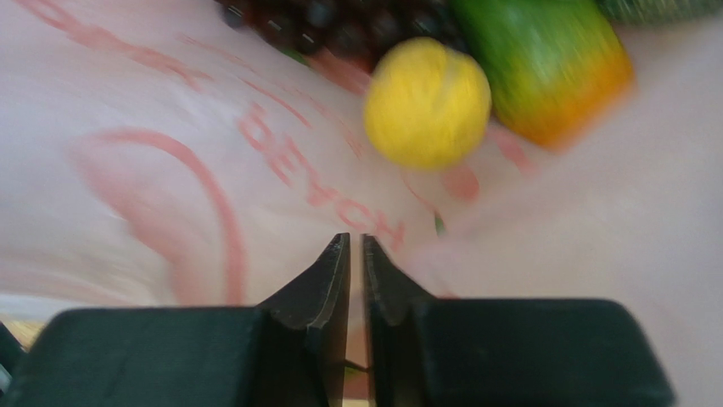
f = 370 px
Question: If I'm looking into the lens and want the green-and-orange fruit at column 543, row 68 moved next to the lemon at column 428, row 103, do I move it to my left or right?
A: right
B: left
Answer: A

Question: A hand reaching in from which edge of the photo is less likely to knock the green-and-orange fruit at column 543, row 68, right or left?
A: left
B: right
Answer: A

